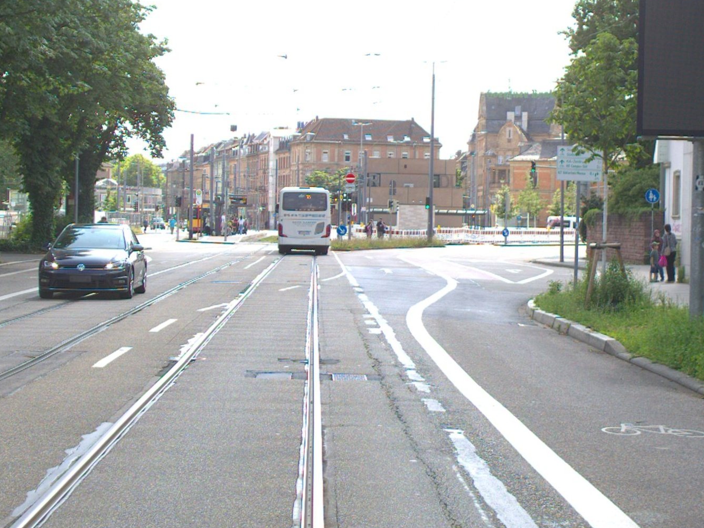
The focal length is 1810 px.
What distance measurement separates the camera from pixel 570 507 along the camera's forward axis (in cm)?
1003

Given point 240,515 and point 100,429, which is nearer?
point 240,515

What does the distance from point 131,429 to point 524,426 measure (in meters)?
3.11

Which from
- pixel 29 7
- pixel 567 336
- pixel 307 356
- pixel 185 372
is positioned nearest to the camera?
pixel 185 372

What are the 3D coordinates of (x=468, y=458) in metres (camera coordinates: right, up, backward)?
(0.78, -1.29, -12.12)

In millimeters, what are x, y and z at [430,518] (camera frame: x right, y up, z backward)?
(414, -1341, -9604)

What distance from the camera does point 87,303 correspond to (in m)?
31.7

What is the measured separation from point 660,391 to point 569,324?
37.6ft

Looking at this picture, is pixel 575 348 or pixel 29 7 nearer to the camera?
pixel 575 348

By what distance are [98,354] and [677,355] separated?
269 inches

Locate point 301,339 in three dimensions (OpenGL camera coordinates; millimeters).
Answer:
(-668, -983, -23752)

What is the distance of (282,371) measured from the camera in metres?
18.9

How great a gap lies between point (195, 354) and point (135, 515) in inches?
459

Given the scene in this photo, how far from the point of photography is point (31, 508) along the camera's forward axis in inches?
383

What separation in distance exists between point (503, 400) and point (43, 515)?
24.9ft

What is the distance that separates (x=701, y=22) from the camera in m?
24.6

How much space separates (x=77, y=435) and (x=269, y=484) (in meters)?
2.66

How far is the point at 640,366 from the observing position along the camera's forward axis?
2169 centimetres

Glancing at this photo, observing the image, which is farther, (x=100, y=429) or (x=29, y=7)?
(x=29, y=7)

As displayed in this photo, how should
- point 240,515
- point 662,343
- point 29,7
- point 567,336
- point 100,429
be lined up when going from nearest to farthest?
point 240,515 → point 100,429 → point 662,343 → point 567,336 → point 29,7

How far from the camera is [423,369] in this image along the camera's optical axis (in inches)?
781

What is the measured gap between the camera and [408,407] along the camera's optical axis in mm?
15422

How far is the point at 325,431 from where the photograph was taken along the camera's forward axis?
45.2 ft
